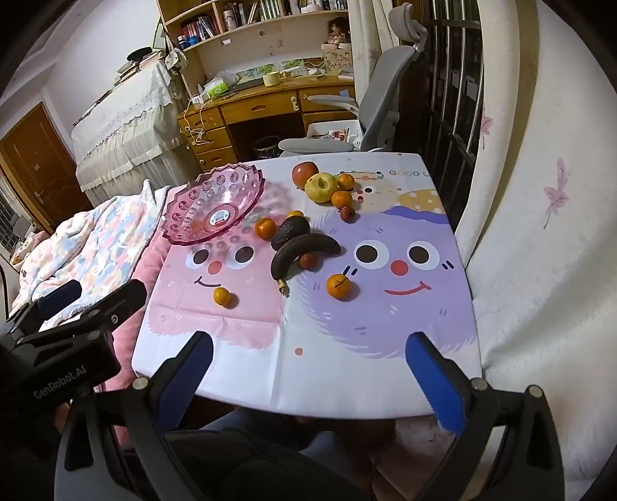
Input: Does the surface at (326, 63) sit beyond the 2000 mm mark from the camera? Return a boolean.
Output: False
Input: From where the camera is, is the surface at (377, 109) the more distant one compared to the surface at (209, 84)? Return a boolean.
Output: False
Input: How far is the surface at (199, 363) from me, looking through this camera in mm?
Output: Around 102 mm.
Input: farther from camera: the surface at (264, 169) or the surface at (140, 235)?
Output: It would be the surface at (140, 235).
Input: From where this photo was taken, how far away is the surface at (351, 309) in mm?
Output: Somewhere near 381 mm.
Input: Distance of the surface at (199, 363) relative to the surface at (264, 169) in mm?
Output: About 648 mm, straight-line.
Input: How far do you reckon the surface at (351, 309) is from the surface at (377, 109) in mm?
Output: approx 613 mm
